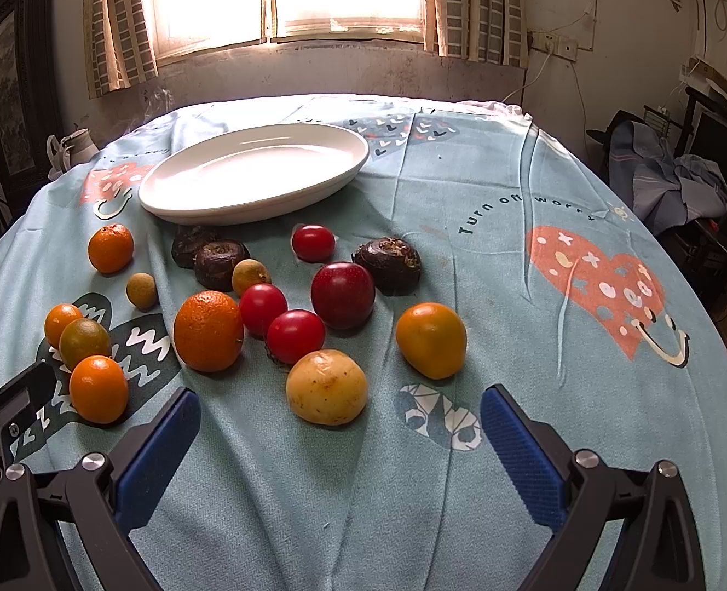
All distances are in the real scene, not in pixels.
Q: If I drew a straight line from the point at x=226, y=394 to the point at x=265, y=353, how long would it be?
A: That's roughly 1.4 in.
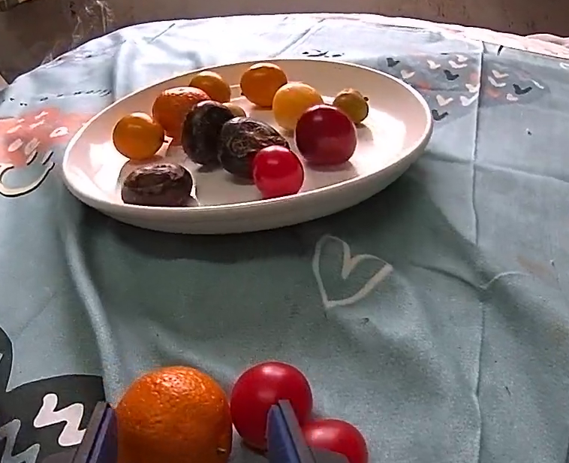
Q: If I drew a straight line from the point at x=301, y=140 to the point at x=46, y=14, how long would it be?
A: That's roughly 53.1 in.
